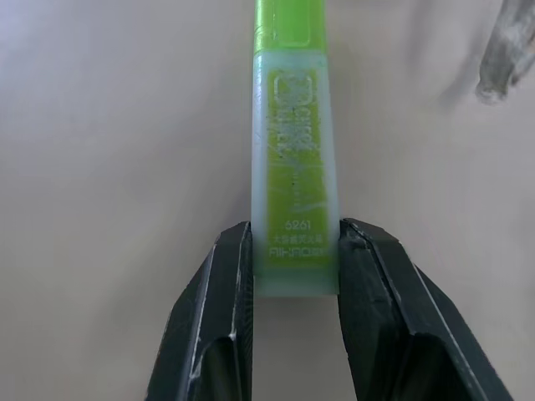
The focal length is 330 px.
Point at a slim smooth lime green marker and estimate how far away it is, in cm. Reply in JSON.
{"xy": [296, 216], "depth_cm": 8.6}
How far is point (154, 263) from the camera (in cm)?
9.8
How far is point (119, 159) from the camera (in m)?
0.110
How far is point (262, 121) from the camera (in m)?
0.091
